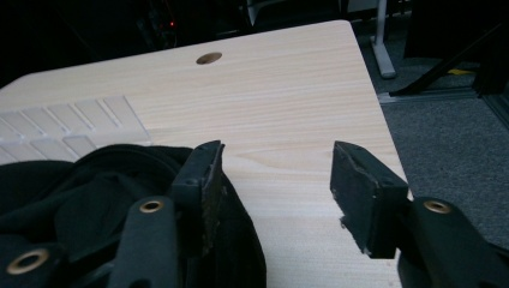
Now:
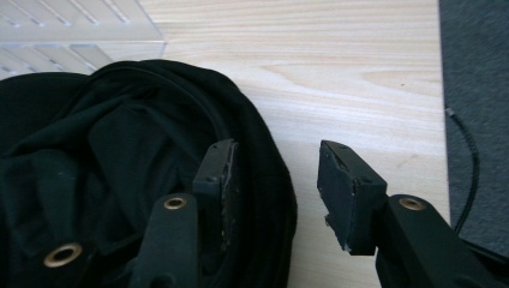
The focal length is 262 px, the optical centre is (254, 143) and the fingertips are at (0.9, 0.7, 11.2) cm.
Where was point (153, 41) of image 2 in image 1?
[141, 142]
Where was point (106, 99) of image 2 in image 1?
[84, 182]
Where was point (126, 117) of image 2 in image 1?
[99, 186]
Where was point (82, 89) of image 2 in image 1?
[63, 175]
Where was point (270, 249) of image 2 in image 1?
out of view
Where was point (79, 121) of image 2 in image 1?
[51, 203]
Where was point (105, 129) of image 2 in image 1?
[75, 201]
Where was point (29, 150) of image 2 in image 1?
out of view
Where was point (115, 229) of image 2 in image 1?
out of view
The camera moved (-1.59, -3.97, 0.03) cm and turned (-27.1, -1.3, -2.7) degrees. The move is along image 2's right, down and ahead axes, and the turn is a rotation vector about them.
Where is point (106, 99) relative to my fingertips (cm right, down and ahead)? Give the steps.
Same point in image 1: (84, 182)
Lens distortion: small
With the camera's turn undone = (84, 182) rotated by (27.1, 1.3, 2.7) degrees = (85, 47)
Disparity in y = 47 - 99 = -52 px
Pixels from centre = 47 - 143 = -96 px
Depth = (focal length × move down - pixels from centre × move ahead) / disparity = (262 × (-3.97) - (-96) × 0.03) / (-52) = (-1040.14 - (-2.88)) / (-52) = -1037.26 / (-52) = 19.9 cm
Right of the camera ≈ -11.3 cm
Down from the camera ≈ -3.5 cm
Offset = (right, down, depth) - fingertips = (-11.3, -3.5, 19.9) - (0.9, 0.7, 11.2) = (-12.2, -4.2, 8.7) cm
Would closing now pinch that exact spot? no
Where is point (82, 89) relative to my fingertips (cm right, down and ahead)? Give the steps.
Same point in image 1: (63, 175)
Lens distortion: small
With the camera's turn undone = (63, 175) rotated by (27.1, 1.3, 2.7) degrees = (62, 38)
Disparity in y = 38 - 89 = -51 px
Pixels from centre = 38 - 143 = -105 px
Depth = (focal length × move down - pixels from centre × move ahead) / disparity = (262 × (-3.97) - (-105) × 0.03) / (-51) = (-1040.14 - (-3.15)) / (-51) = -1036.99 / (-51) = 20.3 cm
Right of the camera = (x - centre x) × depth / focal length = (82 - 254) × 20.3 / 262 = -13.3 cm
Down from the camera = (y - centre y) × depth / focal length = (89 - 143) × 20.3 / 262 = -4.2 cm
Offset = (right, down, depth) - fingertips = (-13.3, -4.2, 20.3) - (0.9, 0.7, 11.2) = (-14.2, -4.9, 9.1) cm
Would closing now pinch that exact spot? no
